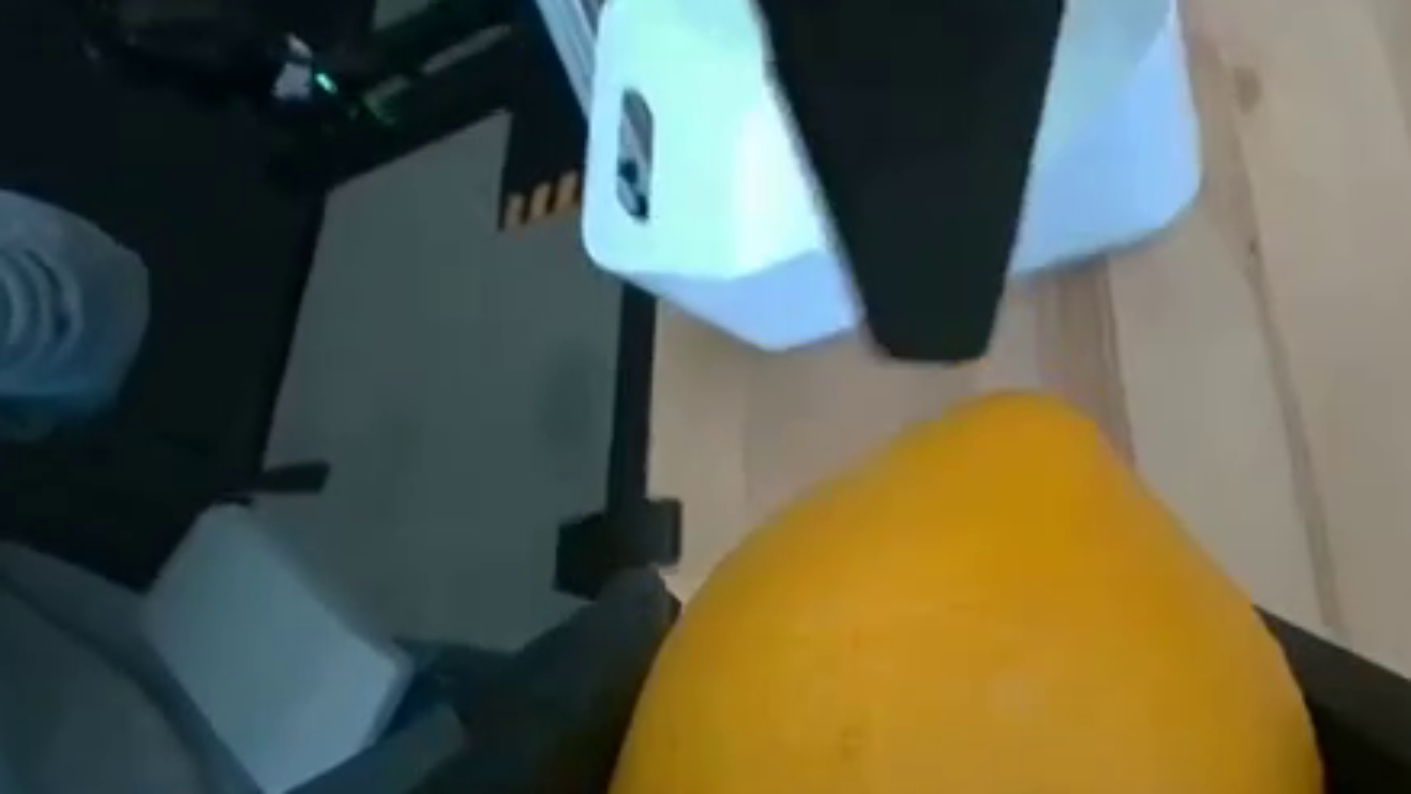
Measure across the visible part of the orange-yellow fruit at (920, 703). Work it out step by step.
Actual span ≈ 4.7 cm
Edges: (641, 703), (1300, 703)
Span in the image = 1300 - 641 = 659 px
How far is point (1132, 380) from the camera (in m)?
0.32
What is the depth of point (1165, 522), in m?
0.08
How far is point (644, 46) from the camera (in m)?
0.39
